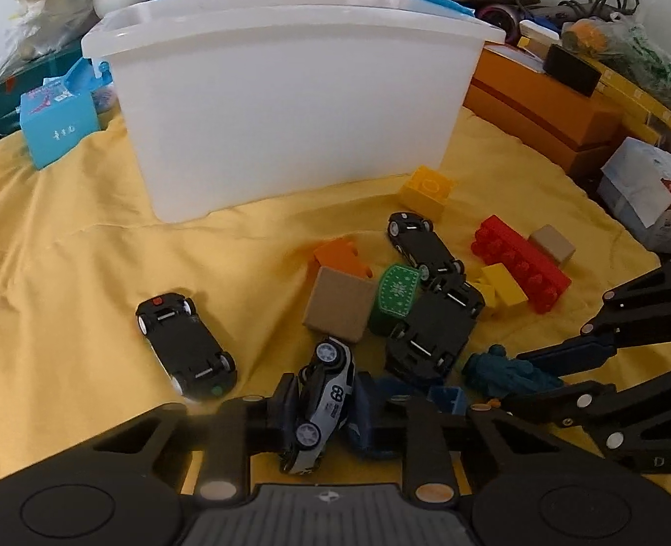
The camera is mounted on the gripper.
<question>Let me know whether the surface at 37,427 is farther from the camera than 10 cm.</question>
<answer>Yes.</answer>
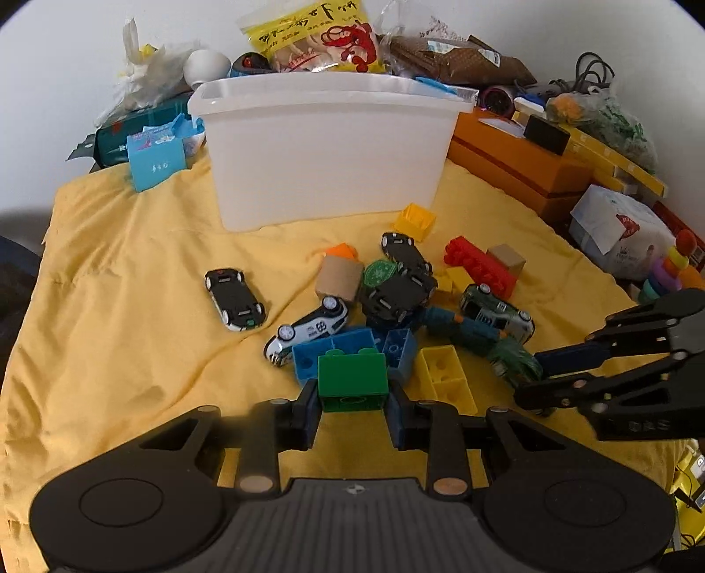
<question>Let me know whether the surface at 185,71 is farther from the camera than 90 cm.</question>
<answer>No.</answer>
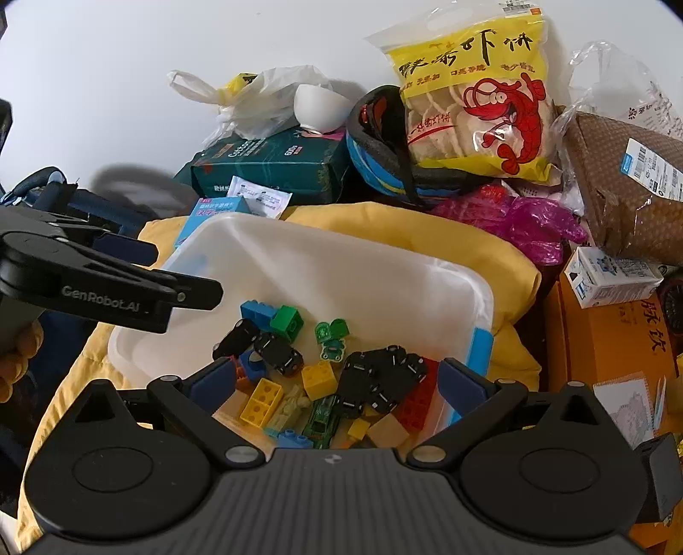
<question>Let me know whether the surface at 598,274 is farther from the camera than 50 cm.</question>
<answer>No.</answer>
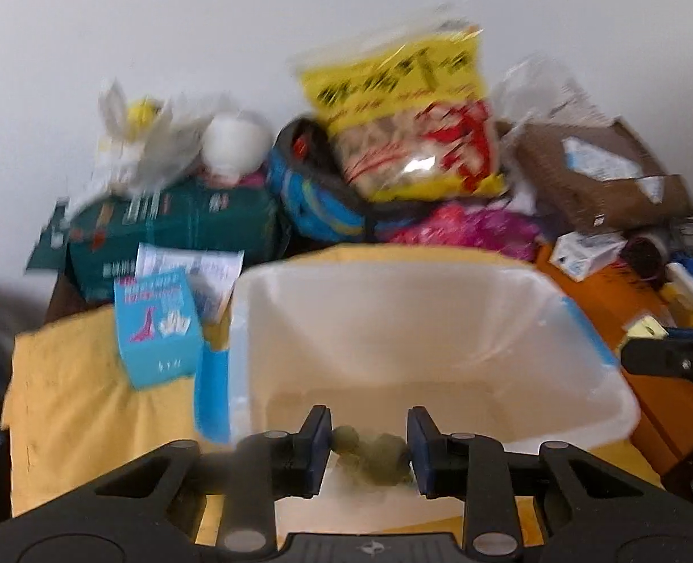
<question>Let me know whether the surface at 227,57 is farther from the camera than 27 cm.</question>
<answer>Yes.</answer>
